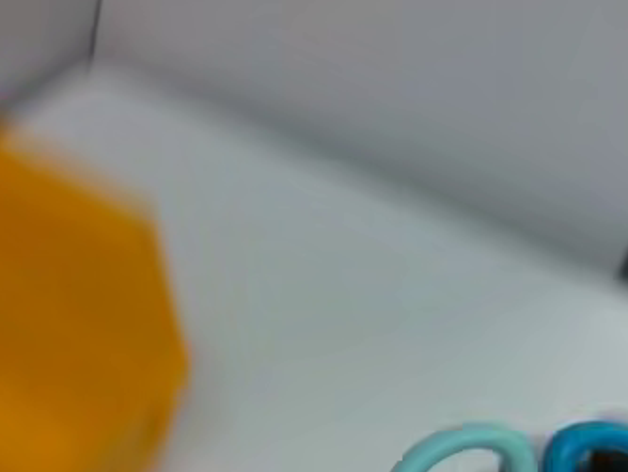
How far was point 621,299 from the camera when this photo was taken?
2.435ft

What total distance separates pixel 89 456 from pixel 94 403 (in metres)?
0.069

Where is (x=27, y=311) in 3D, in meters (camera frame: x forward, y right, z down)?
(0.499, -0.126, 0.033)

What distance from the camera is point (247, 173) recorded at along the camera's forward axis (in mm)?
753

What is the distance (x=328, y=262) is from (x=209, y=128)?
0.497 ft

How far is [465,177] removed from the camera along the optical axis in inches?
31.38

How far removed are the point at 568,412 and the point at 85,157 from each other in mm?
332

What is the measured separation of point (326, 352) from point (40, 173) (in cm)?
21.4

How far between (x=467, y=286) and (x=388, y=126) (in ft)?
0.469

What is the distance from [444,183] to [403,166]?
3.1 centimetres

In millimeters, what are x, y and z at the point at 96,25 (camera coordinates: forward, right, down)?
(830, -156, -151)

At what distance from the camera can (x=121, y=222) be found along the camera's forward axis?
18.19 inches

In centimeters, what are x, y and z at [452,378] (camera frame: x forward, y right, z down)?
(63.3, 7.7, 7.9)

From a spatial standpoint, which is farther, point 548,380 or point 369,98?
point 369,98

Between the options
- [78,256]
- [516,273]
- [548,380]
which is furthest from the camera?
[516,273]

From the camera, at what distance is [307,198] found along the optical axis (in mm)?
747

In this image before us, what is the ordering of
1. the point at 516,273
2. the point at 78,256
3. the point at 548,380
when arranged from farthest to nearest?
the point at 516,273
the point at 548,380
the point at 78,256

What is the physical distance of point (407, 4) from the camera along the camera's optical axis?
75.5cm

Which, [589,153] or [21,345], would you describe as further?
[589,153]

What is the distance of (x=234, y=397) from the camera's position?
1.889ft

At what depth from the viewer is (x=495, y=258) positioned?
2.449ft

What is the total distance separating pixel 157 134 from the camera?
76.4 centimetres
